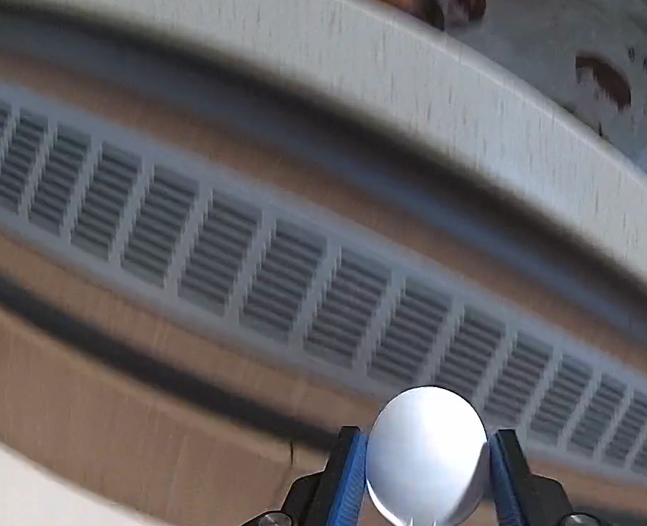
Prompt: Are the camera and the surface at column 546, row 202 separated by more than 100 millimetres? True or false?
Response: True

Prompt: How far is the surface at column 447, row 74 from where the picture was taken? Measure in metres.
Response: 0.198 metres

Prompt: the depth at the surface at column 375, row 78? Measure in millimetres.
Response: 197 millimetres

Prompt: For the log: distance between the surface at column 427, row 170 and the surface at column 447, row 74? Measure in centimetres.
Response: 5.3 centimetres

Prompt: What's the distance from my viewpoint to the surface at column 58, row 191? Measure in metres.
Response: 0.221 metres

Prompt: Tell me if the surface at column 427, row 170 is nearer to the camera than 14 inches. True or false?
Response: True

